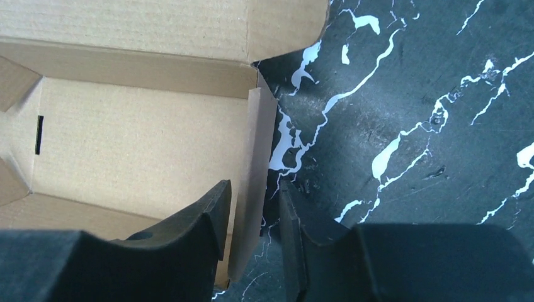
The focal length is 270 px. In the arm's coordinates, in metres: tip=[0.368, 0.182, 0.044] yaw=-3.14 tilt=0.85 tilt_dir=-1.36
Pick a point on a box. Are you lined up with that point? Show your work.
Box: at (258, 157)
Where the gripper would land if lowered straight down: (253, 186)
Gap right in the picture ≈ 0.007 m
Gap up in the picture ≈ 0.016 m
Picture right, in the arm's axes = (cos(yaw), sin(yaw)) = (cos(-3.14), sin(-3.14)) = (-1.000, -0.002)
Picture up, in the arm's axes = (-sin(yaw), cos(yaw)) = (0.002, -1.000)
Move = gap right * picture right + gap up * picture up = 0.007 * (-1.000, -0.002) + 0.016 * (0.002, -1.000) = (-0.007, -0.016) m
Goal = tip + move = (0.368, 0.182) + (-0.007, -0.016) = (0.361, 0.166) m
Distance to move = sqrt((-0.007)^2 + (-0.016)^2) = 0.017 m
Lined up (within 0.02 m)? 0.017 < 0.02, so yes
